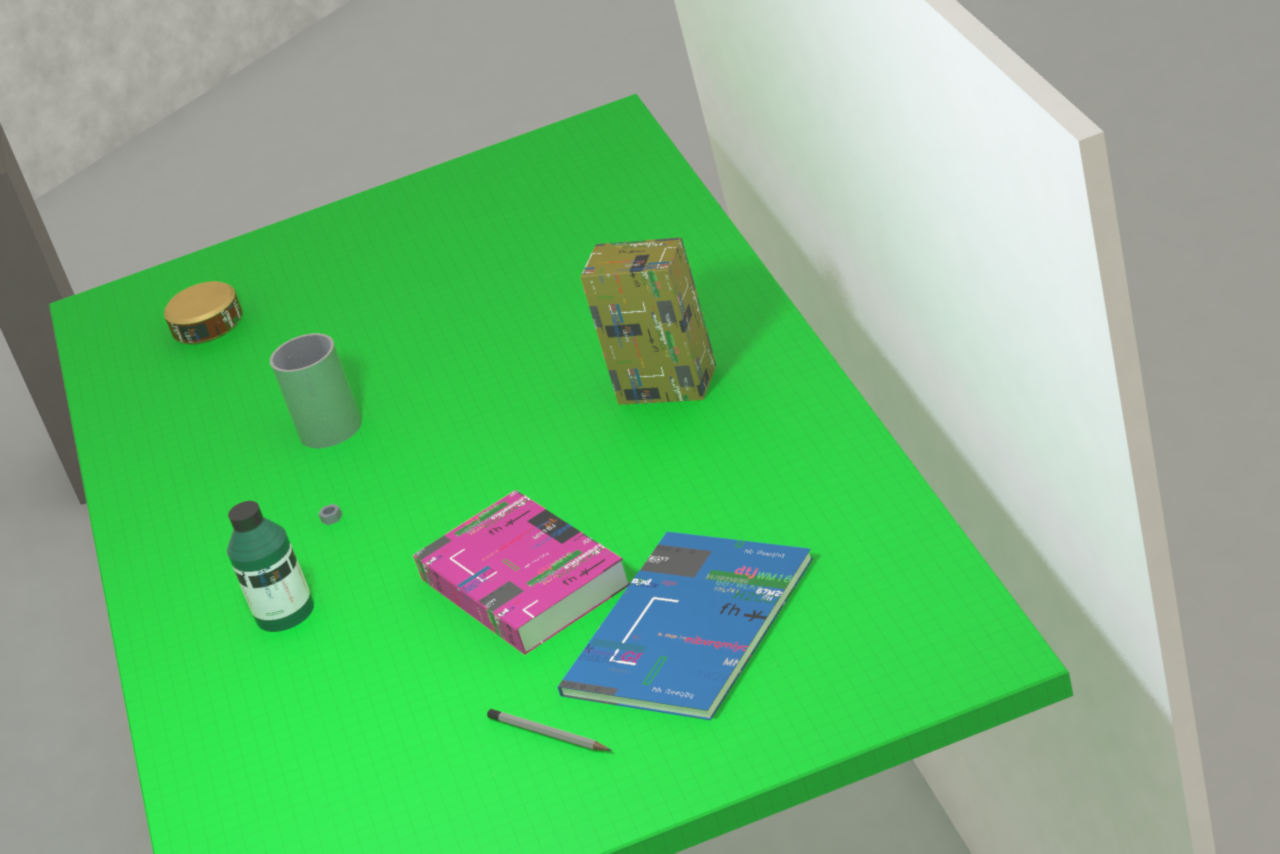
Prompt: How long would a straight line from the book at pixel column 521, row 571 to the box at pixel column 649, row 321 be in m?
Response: approximately 0.32 m

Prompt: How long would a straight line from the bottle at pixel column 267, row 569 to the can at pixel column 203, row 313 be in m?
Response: approximately 0.60 m

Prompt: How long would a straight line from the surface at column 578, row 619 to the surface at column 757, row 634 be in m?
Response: approximately 0.18 m

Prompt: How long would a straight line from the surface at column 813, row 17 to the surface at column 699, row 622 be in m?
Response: approximately 0.62 m

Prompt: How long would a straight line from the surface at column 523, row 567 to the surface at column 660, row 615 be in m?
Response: approximately 0.15 m

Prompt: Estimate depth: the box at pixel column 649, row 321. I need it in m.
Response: approximately 2.47 m

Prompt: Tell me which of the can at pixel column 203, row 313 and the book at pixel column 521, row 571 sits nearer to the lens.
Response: the book

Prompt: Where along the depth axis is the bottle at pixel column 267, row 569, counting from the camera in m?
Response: approximately 2.32 m

